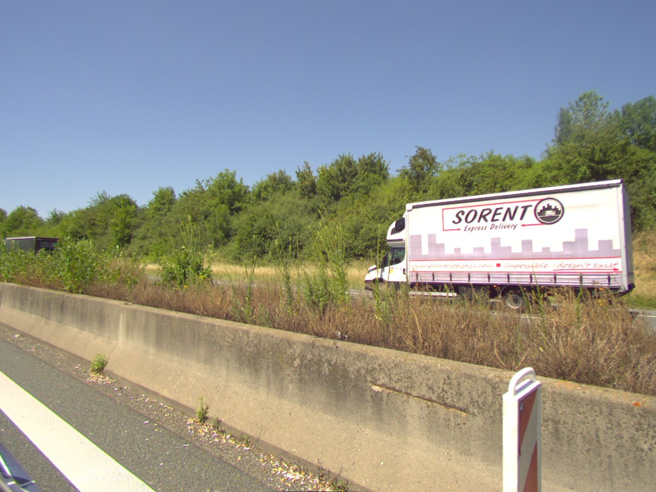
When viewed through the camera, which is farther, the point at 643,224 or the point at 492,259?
the point at 492,259

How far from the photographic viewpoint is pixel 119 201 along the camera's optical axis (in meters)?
68.0

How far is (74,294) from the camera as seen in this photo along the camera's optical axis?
20.6ft

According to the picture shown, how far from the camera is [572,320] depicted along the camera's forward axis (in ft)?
37.3

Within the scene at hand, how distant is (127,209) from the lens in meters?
67.4

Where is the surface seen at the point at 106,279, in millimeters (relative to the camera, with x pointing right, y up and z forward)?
(-3825, -550, 6971)

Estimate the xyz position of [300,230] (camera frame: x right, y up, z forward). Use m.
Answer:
(-2.32, 1.24, 34.10)

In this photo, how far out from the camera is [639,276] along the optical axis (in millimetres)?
10965

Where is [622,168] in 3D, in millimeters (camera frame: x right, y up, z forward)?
(15978, 4076, 22590)

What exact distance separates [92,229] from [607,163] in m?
68.2

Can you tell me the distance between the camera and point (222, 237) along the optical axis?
4170 cm

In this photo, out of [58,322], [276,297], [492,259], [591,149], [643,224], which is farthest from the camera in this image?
[591,149]

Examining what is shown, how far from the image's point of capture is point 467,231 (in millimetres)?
13891

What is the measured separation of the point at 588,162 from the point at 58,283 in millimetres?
26022

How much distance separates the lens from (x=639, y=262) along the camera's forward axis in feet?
36.0

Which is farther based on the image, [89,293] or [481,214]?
[481,214]

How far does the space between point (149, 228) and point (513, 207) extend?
5061 centimetres

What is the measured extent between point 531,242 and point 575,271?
1.41 metres

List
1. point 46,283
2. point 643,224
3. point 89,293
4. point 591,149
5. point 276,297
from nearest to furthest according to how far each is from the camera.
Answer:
point 276,297 → point 89,293 → point 46,283 → point 643,224 → point 591,149

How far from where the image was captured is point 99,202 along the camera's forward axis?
68.8 m

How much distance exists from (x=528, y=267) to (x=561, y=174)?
16.1 m

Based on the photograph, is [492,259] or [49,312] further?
[492,259]

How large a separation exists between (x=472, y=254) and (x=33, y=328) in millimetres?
12072
